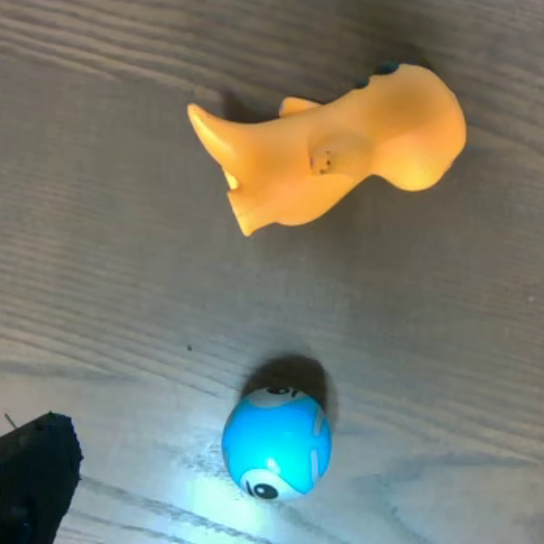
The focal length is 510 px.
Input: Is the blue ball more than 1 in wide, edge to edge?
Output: yes
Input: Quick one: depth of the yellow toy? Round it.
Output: 10 in, roughly.
